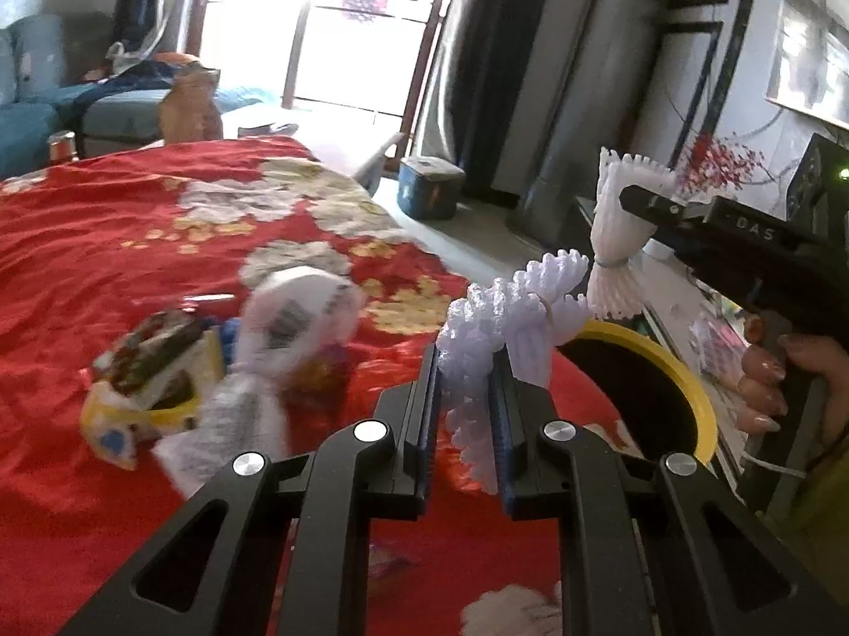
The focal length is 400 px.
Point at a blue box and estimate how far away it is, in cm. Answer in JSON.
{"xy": [430, 186], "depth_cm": 180.5}
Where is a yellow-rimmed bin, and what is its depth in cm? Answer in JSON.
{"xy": [685, 375], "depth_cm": 47.8}
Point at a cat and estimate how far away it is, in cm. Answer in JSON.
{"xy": [189, 109], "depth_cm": 75.9}
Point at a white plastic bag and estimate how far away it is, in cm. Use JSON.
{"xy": [268, 362], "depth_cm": 18.3}
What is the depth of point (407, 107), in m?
2.206
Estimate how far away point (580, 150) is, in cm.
177.9
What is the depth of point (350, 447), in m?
0.070
